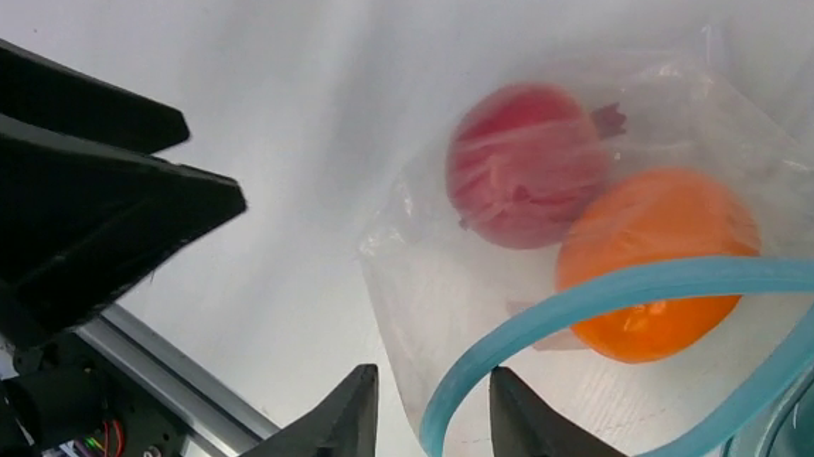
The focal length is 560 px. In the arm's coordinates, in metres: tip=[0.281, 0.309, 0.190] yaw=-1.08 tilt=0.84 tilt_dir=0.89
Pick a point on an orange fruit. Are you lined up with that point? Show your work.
Orange fruit: at (667, 212)
Spot straight below the gripper: (563, 305)
Error right in the picture ≈ 0.055 m
Error up in the picture ≈ 0.047 m
Picture right, in the arm's axes = (cos(yaw), sin(yaw)) = (cos(-1.08), sin(-1.08)) = (0.471, -0.882)
Picture up, in the arm's axes = (-sin(yaw), cos(yaw)) = (0.882, 0.471)
Move = error right × picture right + error up × picture up = 0.055 × (0.471, -0.882) + 0.047 × (0.882, 0.471) = (0.067, -0.026) m
Goal = tip + move = (0.281, 0.309) + (0.067, -0.026) = (0.348, 0.283) m
Distance to move = √(0.067² + (-0.026)²) = 0.072 m
Lined up (within 0.02 m)? 0.072 ≥ 0.02, so no
